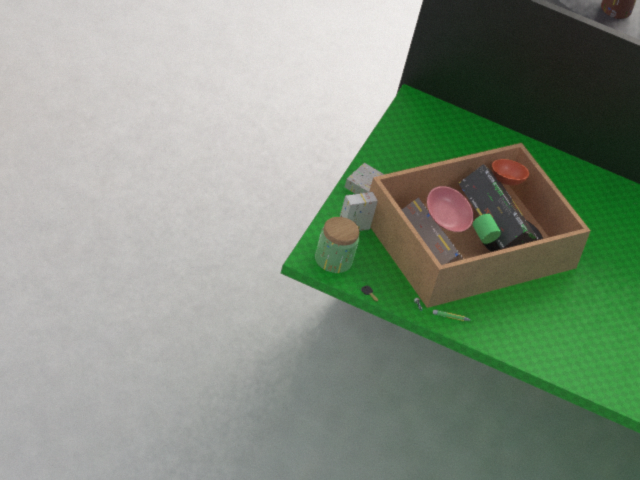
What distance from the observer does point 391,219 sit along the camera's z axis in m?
5.098

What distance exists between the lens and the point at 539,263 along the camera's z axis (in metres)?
5.134

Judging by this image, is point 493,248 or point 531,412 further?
point 531,412

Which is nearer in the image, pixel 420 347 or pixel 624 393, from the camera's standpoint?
pixel 624 393

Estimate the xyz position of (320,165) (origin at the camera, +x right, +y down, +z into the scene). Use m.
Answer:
(0.001, -0.209, 6.446)

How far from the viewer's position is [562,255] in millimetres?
5156

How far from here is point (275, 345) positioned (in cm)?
592.1

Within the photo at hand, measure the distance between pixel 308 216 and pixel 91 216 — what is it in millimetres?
598

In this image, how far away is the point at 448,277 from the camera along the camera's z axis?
16.395 ft

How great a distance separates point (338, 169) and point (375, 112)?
0.947 feet

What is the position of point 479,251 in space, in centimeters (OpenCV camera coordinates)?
(36.0, 2.6, 519.7)

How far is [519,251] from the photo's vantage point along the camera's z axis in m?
5.060

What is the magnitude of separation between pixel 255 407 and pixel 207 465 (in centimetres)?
23.6

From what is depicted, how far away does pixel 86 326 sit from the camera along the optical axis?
584.3cm

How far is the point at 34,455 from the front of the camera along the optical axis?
5.514 meters

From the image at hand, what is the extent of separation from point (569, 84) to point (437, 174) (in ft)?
1.357
